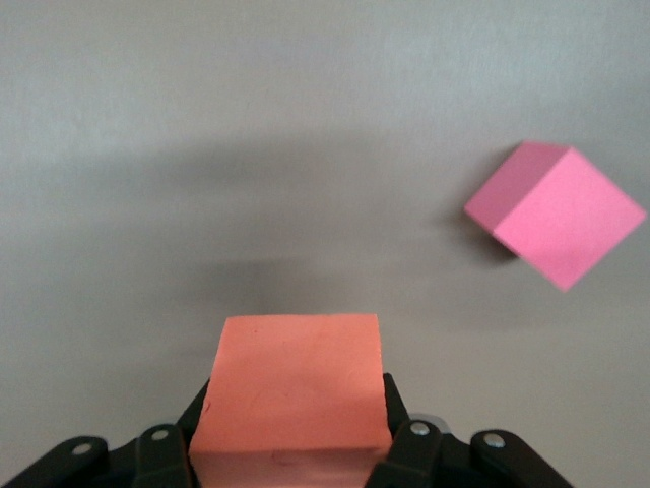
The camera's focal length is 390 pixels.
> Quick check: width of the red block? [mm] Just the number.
82
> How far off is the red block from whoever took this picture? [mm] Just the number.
215
